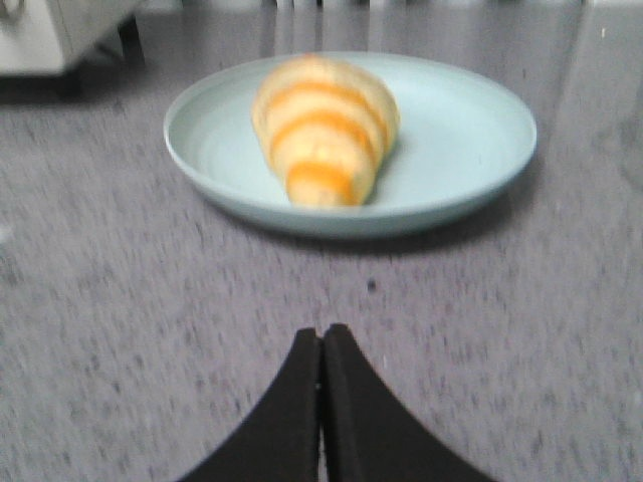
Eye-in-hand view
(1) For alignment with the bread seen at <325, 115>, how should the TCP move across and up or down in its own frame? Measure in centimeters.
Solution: Right by 0.1cm, up by 3.9cm.
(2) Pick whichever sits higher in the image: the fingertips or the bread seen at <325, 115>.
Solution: The bread seen at <325, 115>.
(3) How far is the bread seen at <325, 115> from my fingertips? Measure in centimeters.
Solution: Roughly 15.3cm.
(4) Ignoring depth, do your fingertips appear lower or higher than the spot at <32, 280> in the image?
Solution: Lower.
